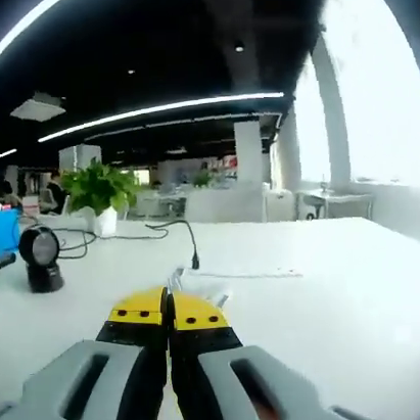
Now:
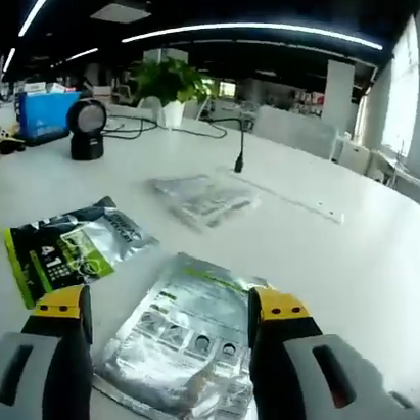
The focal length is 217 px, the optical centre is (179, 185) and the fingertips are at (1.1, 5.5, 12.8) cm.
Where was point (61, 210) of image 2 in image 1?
[53, 352]
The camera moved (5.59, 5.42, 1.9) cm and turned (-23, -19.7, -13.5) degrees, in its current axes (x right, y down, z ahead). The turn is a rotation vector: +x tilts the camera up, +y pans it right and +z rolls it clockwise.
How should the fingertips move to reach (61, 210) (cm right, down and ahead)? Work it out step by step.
Match in image 1: (53, 352)
Lens distortion: too large to triangulate
Depth ≈ 27.1 cm
Right of the camera ≈ -16.5 cm
Down from the camera ≈ 3.4 cm
Offset = (right, down, depth) - fingertips = (-16.5, 3.4, 27.1) - (1.1, 5.5, 12.8) = (-17.6, -2.1, 14.3) cm
Between the fingers? no
